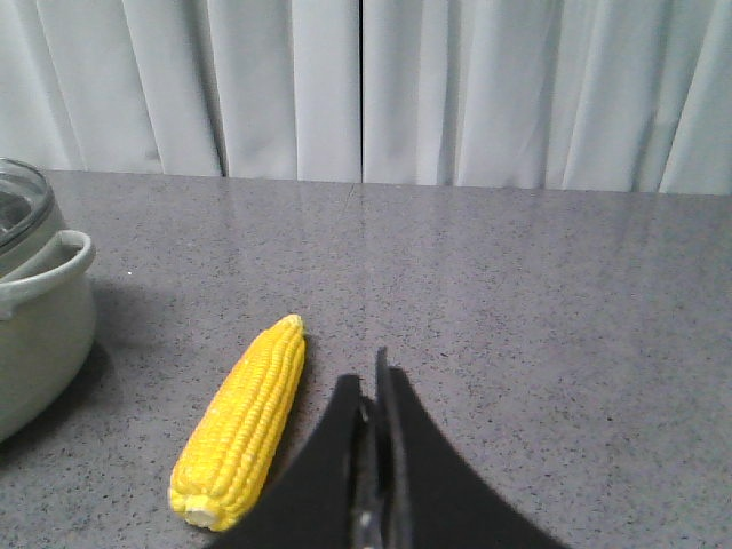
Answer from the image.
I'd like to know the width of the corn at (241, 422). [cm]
4.9 cm or so.
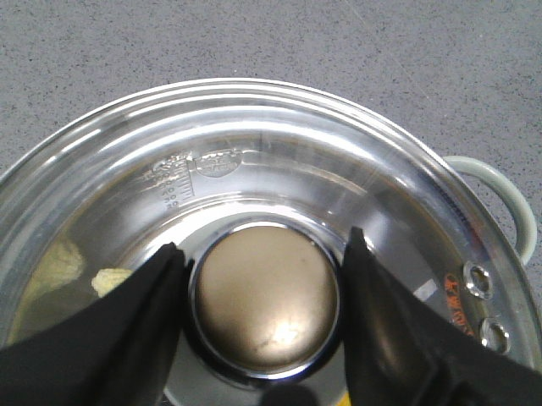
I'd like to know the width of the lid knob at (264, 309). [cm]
3.7 cm or so.
